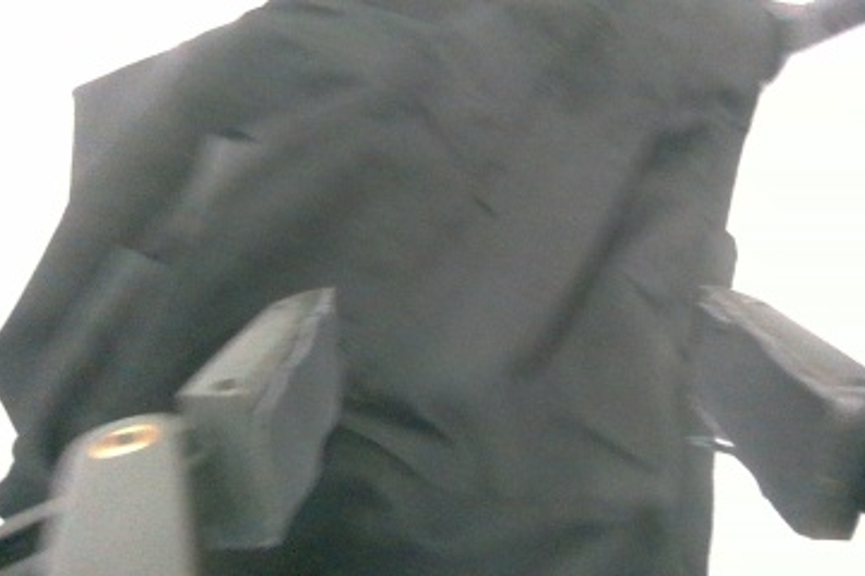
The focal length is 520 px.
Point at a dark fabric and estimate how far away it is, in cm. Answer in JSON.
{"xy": [462, 159], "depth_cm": 19.1}
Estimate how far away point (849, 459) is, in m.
0.065
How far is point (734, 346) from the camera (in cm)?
8.3
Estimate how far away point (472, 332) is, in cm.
16.2
